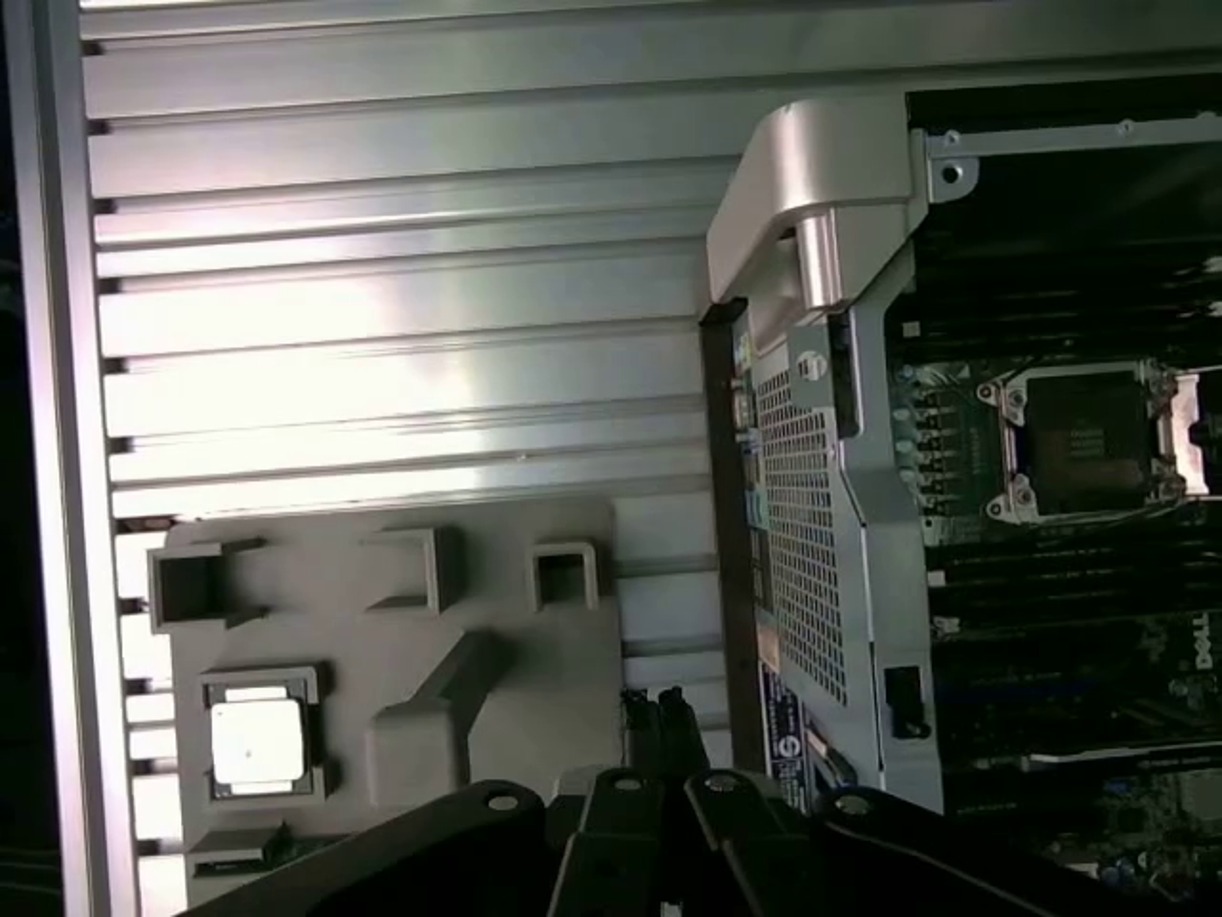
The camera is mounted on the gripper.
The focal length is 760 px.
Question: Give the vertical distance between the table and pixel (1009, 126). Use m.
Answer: 0.165 m

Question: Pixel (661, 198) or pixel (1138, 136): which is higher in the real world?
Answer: Pixel (1138, 136)

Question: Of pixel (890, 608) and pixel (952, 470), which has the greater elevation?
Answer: Pixel (890, 608)

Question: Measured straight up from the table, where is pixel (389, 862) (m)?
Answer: 0.280 m

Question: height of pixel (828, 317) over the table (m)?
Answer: 0.150 m

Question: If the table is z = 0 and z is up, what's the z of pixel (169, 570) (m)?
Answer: 0.035 m

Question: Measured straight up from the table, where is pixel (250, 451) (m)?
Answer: 0.000 m

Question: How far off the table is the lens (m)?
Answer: 0.371 m

